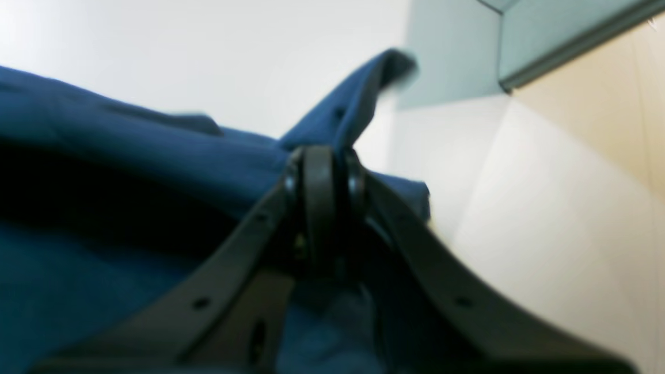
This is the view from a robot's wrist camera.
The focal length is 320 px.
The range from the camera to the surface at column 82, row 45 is 213 millimetres.
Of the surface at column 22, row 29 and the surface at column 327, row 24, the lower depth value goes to the surface at column 22, row 29.
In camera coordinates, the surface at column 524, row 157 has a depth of 359 millimetres.
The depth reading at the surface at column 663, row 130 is 505 millimetres.
